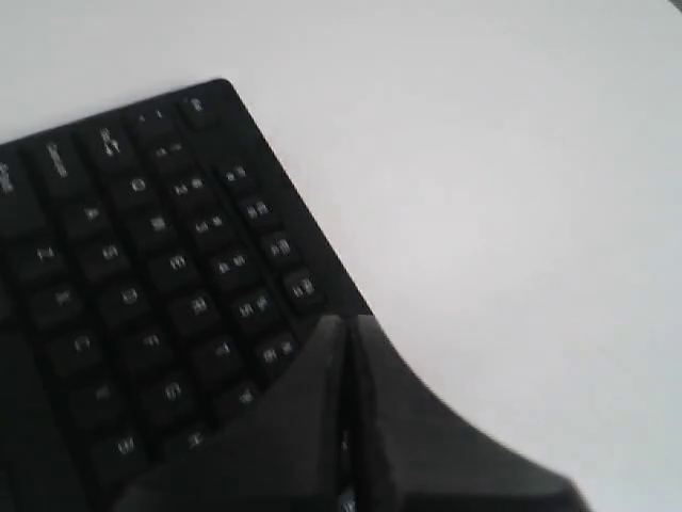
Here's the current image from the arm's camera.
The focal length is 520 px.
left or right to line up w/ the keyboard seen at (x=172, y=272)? left
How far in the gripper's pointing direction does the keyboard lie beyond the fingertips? 7.3cm
